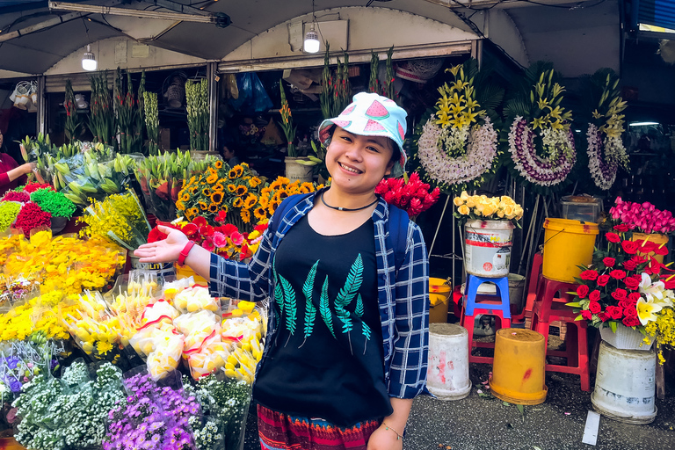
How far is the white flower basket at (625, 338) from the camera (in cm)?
321.5
